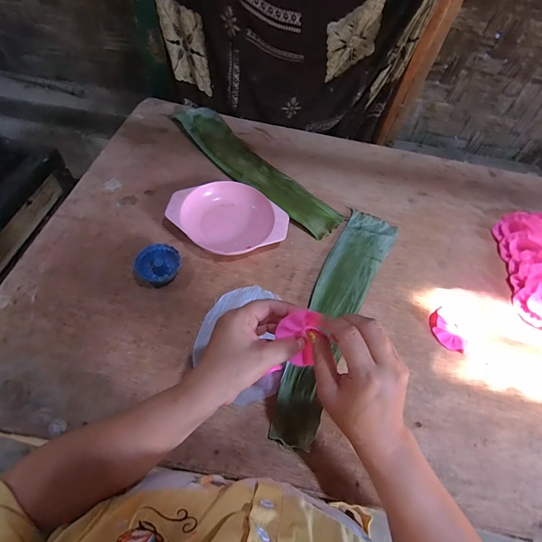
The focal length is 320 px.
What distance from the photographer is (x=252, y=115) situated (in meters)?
0.698

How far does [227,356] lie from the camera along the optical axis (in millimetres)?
275

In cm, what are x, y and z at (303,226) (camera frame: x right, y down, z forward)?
(5.5, -7.6, 54.5)

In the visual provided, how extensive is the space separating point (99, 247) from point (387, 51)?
1.922 feet

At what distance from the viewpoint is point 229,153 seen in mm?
630

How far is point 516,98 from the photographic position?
0.717 m

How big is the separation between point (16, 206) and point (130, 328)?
40.7 centimetres

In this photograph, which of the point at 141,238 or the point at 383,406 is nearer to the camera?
the point at 383,406

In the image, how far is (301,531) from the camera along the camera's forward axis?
240mm

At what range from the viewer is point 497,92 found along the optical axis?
715mm

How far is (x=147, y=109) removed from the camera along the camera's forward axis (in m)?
0.654

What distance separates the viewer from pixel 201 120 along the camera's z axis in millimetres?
666

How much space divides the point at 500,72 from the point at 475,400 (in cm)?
68.4

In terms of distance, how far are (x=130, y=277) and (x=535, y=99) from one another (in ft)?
3.001

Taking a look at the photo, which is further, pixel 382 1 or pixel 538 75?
pixel 538 75

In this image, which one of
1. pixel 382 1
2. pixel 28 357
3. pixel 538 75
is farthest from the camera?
pixel 538 75

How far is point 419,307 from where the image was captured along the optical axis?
1.605ft

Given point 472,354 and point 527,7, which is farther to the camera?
point 527,7

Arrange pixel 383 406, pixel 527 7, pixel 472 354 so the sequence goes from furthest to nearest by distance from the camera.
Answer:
pixel 527 7 > pixel 472 354 > pixel 383 406

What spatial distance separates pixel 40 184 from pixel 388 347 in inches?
29.40

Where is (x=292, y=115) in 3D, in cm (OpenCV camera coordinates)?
(4.6, -33.5, 68.7)

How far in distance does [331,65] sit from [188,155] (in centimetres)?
31.6

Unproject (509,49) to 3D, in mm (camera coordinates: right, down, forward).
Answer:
(481, -447, 646)
